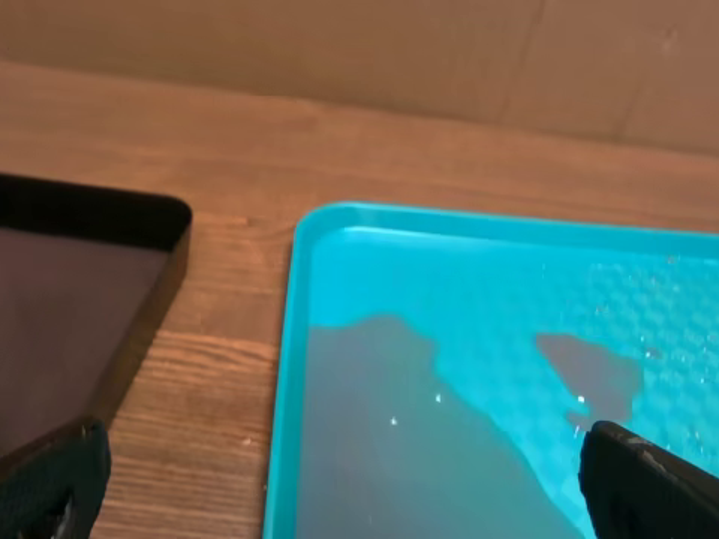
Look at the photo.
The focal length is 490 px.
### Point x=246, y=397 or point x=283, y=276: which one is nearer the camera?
point x=246, y=397

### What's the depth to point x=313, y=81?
55 centimetres

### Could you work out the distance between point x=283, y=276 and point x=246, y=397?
10 centimetres

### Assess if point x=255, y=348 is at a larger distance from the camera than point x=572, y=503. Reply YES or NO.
YES

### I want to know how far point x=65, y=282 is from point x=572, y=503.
30 centimetres

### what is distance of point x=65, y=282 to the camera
29 centimetres

